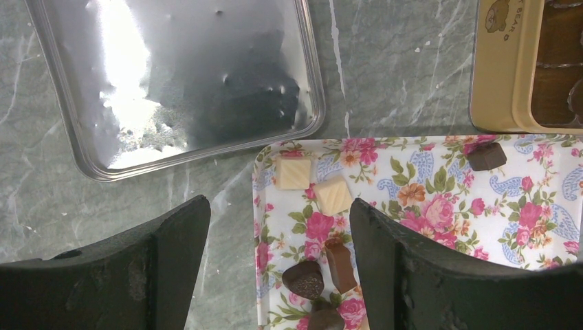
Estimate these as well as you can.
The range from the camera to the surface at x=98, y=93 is twenty-two centimetres.
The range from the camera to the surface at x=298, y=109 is twenty-four centimetres.
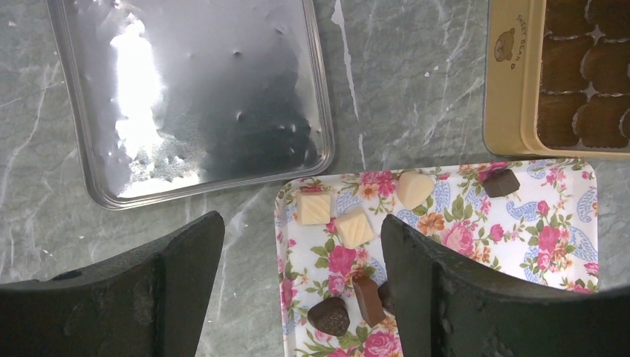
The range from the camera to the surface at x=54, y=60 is twenty-three centimetres.
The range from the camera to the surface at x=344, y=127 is twenty-seven centimetres.
